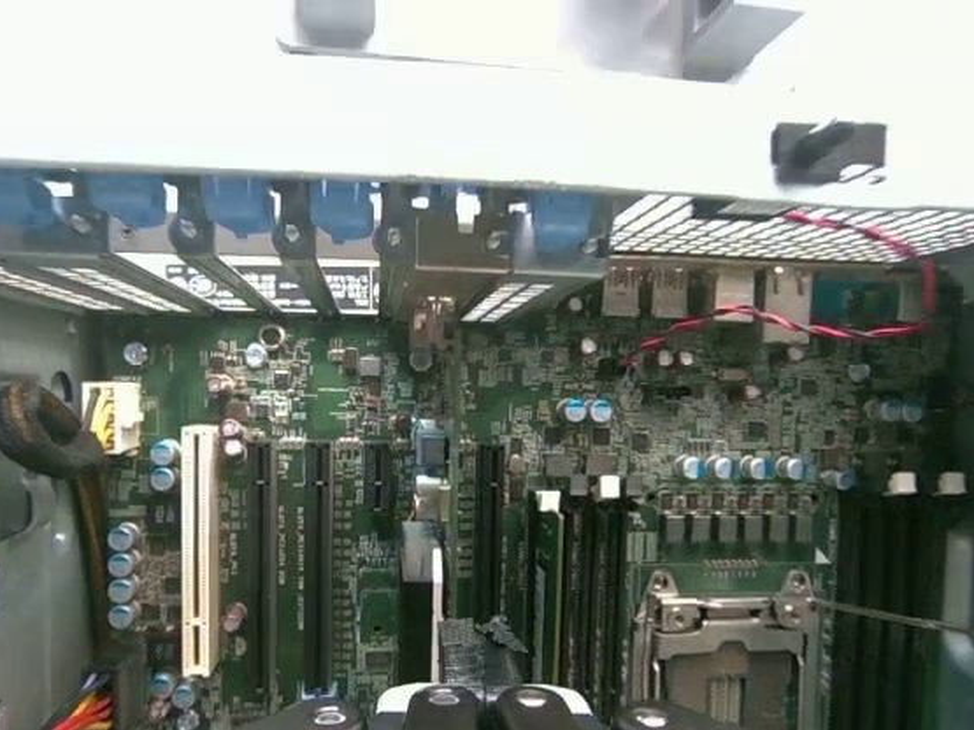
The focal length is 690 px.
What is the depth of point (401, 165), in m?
0.10
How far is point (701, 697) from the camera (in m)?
0.26
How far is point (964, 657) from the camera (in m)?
0.27
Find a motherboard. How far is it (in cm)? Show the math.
Pixel: (606, 483)
Endpoints: (111, 515), (838, 511)
Apparent size = √((838 − 111)² + (515 − 511)²) = 727 px
Physical size ≈ 27.3 cm
Depth = focal length × physical size ÷ apparent size = 690 × 27.3 ÷ 727 = 25.9 cm
